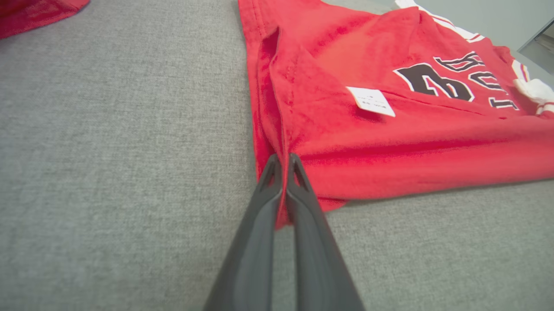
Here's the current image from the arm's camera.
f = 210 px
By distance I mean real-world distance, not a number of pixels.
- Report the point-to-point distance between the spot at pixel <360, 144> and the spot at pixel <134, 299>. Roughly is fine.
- 0.13 metres.
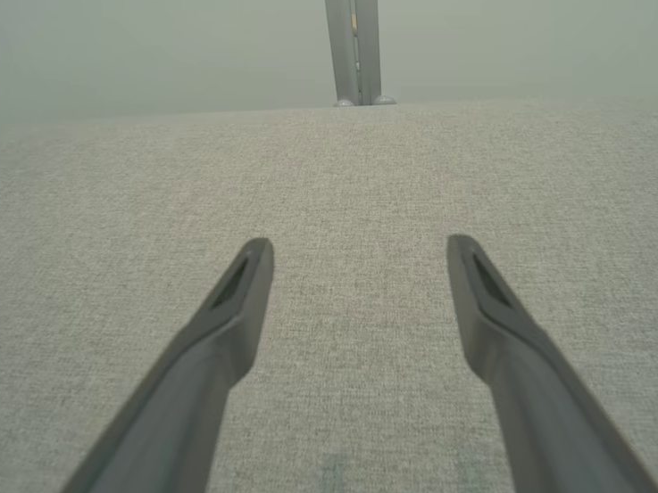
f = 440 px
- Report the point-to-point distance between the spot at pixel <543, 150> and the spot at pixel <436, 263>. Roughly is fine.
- 0.14 metres.
